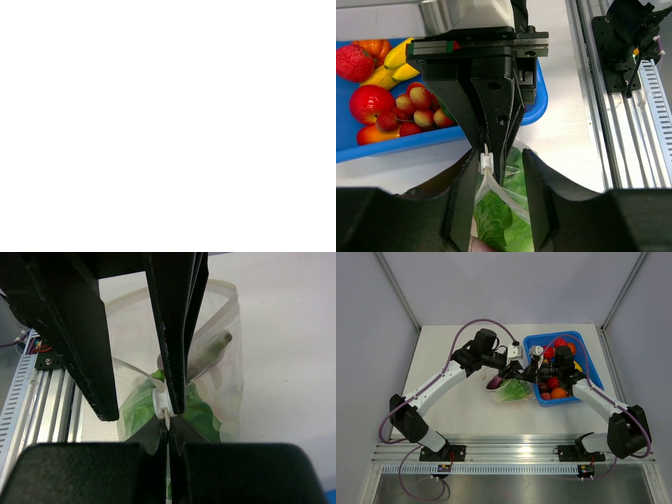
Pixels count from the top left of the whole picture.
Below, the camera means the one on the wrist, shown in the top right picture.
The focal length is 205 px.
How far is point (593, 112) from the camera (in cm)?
43.2
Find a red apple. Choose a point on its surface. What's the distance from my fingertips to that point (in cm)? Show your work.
Where the fingertips would meet: pixel (502, 154), depth ~ 14.9 cm
Red apple: pixel (370, 102), depth ~ 38.2 cm
Forward = object depth - fingertip depth = 38.2 - 14.9 = 23.3 cm
Right of the fingertips ~ -25.2 cm
Down from the fingertips ~ -6.7 cm
Total distance = sqrt(forward**2 + right**2 + down**2) = sqrt(23.3**2 + (-25.2)**2 + (-6.7)**2) = 35.0 cm
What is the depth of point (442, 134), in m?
0.30
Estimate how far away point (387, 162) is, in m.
0.42
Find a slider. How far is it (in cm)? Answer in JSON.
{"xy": [487, 162], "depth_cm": 15.4}
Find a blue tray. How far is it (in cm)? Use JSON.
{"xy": [541, 100], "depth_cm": 30.7}
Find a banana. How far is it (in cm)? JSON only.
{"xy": [388, 65], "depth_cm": 39.9}
